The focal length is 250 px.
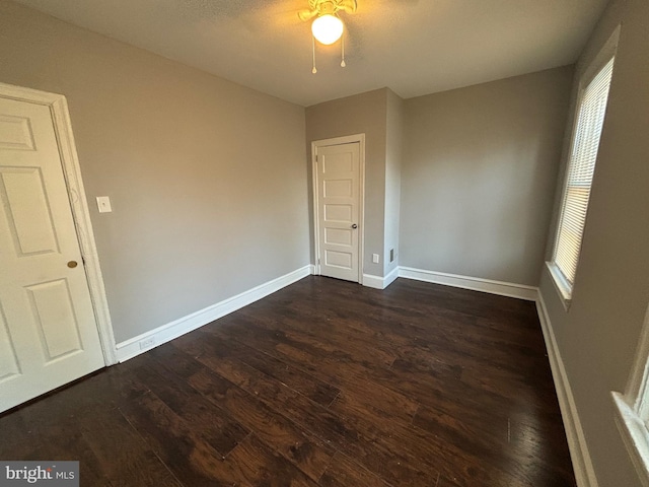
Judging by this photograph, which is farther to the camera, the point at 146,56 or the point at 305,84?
the point at 305,84

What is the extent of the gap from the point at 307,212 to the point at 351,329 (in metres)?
2.06

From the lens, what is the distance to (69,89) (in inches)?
69.4

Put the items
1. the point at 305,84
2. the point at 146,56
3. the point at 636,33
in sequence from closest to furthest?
the point at 636,33 → the point at 146,56 → the point at 305,84

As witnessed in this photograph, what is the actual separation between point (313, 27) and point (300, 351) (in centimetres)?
239

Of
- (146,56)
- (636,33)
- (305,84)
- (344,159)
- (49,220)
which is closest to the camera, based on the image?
(636,33)

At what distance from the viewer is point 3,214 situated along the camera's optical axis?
5.21ft

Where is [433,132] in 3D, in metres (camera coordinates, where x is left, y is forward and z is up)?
(-1.45, 3.37, 1.47)

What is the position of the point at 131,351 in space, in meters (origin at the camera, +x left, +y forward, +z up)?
(1.68, 2.21, -0.94)

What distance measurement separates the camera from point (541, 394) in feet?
5.62

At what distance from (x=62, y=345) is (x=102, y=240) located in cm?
81

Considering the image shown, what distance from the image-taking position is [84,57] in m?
1.81

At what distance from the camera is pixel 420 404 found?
5.47 feet

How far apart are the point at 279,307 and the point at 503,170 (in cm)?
313

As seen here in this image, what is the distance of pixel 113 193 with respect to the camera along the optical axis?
2014 mm

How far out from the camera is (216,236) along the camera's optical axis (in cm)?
279

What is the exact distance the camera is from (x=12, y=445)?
145cm

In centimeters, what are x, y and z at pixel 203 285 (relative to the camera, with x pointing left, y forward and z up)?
(129, 272, -45)

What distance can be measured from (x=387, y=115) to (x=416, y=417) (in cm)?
306

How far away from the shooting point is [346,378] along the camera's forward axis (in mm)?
1910

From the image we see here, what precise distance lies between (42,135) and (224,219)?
145 centimetres

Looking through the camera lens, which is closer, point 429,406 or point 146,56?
point 429,406
